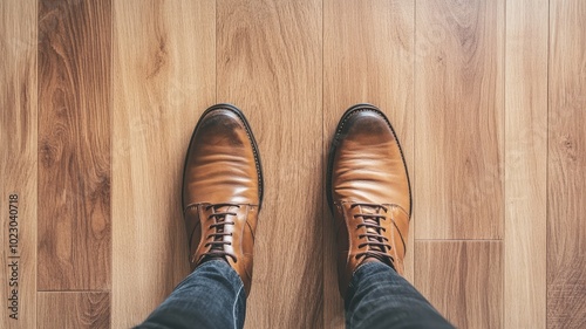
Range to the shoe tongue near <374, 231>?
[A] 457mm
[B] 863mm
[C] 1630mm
[B]
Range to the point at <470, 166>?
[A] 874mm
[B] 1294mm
[A]
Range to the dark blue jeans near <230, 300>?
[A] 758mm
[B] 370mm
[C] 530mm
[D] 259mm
[A]
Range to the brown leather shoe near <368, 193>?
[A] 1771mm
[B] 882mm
[B]
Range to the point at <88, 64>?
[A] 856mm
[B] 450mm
[A]
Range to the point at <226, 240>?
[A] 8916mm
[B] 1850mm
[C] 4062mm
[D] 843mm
[D]
